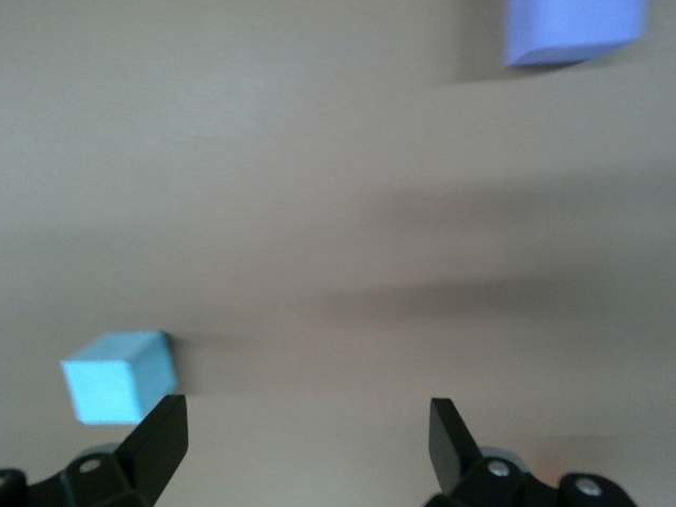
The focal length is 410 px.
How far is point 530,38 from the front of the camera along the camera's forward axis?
25.6cm

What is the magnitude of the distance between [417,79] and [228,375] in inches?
12.49

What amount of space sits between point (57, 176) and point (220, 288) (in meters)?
0.18

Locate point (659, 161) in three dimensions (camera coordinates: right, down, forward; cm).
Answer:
(24.5, -7.0, 31.1)

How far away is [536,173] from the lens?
323mm

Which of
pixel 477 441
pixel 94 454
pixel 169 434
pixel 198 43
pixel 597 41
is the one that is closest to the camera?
pixel 94 454

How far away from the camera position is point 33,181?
14.71 inches

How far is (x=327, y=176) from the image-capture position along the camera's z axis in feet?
1.12

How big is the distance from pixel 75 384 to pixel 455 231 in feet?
1.14

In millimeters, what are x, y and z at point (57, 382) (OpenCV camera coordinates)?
(-296, 136, 432)

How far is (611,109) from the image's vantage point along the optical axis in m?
0.30

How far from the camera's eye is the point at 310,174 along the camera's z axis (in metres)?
0.34

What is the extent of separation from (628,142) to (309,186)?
24.9 centimetres

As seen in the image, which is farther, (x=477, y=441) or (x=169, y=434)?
(x=477, y=441)

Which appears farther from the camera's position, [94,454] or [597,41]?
[597,41]

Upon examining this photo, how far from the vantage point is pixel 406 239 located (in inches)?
13.76

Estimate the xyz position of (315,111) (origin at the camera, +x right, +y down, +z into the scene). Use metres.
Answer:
(-0.018, -0.114, 0.330)

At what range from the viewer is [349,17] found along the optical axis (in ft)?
1.01

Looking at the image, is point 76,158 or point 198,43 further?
point 76,158

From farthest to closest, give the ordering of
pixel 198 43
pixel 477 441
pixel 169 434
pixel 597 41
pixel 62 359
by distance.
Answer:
pixel 62 359 → pixel 477 441 → pixel 198 43 → pixel 597 41 → pixel 169 434

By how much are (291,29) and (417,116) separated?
4.64 inches

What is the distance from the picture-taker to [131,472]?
0.371ft

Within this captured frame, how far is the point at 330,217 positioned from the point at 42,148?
0.866 ft
